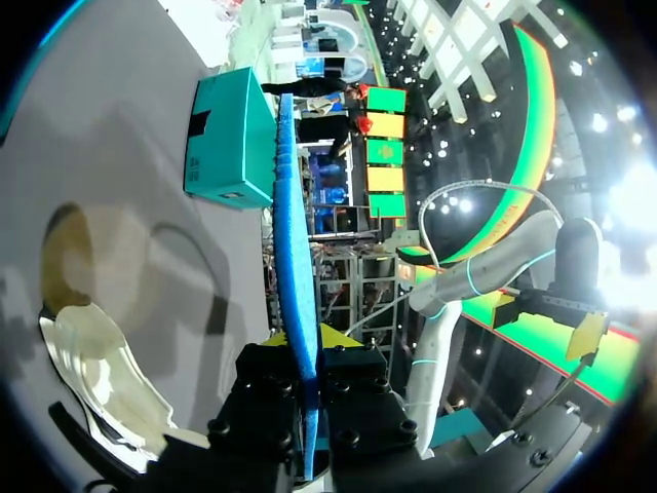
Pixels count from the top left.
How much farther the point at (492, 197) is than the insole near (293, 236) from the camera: 348 cm.
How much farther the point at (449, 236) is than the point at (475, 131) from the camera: 136 cm.
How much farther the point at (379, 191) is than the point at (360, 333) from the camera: 393 cm.
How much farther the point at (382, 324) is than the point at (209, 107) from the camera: 214 cm.
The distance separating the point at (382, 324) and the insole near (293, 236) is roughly 273 cm.
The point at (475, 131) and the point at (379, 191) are 350 cm apart.
